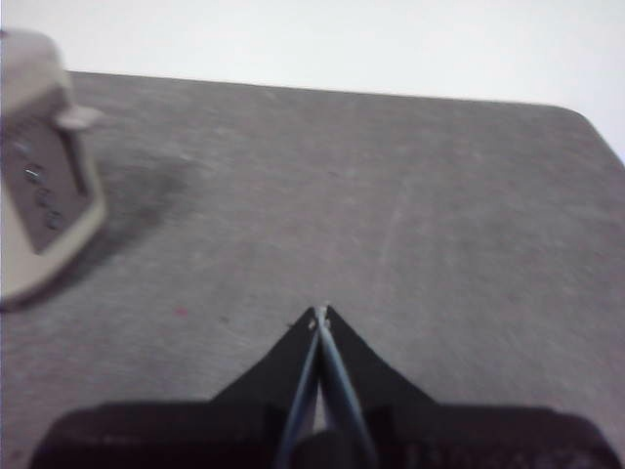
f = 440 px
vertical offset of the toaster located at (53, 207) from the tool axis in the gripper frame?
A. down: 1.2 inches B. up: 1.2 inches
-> A
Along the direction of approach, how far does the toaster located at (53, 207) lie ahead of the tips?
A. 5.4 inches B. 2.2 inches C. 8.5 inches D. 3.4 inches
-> C
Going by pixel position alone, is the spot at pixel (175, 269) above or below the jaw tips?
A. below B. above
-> B
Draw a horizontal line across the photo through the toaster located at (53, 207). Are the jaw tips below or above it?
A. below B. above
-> A
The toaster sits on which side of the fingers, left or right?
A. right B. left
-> B
